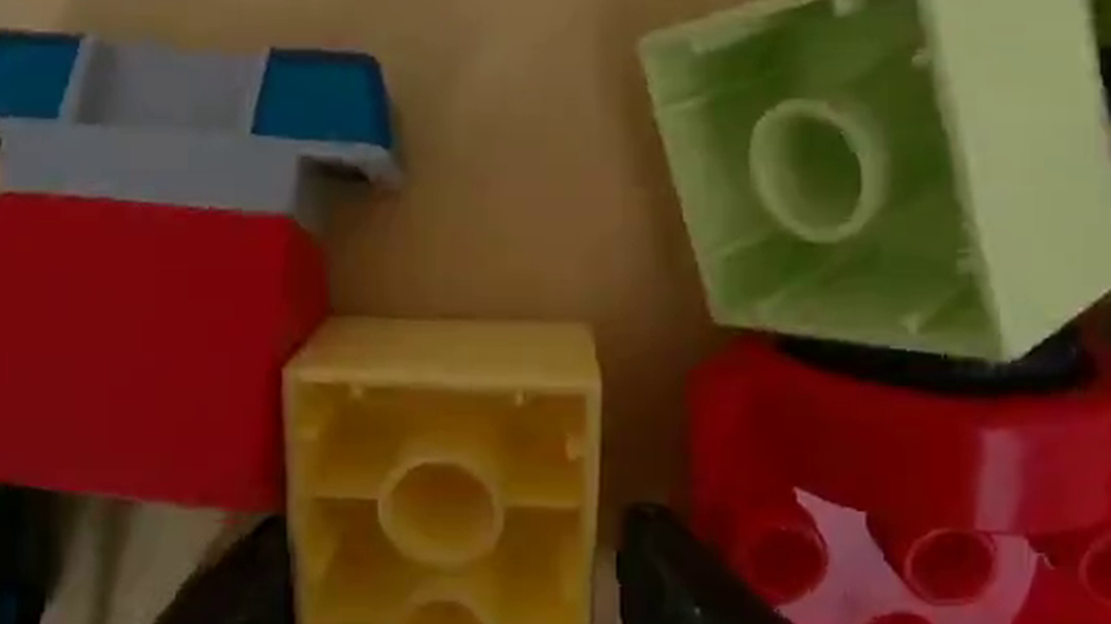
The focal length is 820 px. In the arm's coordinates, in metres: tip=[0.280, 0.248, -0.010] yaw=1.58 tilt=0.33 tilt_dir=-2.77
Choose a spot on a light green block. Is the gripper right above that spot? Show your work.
Light green block: pixel (886, 128)
Where the gripper would land: (464, 556)
Error right in the image ~ 0.037 m
Error up in the image ~ 0.049 m
Image right, in the arm's axes = (cos(yaw), sin(yaw)) = (cos(1.58), sin(1.58)) = (-0.009, 1.000)
Image up, in the arm's axes = (-sin(yaw), cos(yaw)) = (-1.000, -0.009)
Move = error right * image right + error up * image up = 0.037 * (-0.009, 1.000) + 0.049 * (-1.000, -0.009) = (-0.049, 0.037) m
Goal = tip + move = (0.280, 0.248) + (-0.049, 0.037) = (0.231, 0.285) m
Distance to move = sqrt((-0.049)**2 + 0.037**2) = 0.061 m
Lined up (within 0.02 m)? 0.061 >= 0.02, so no
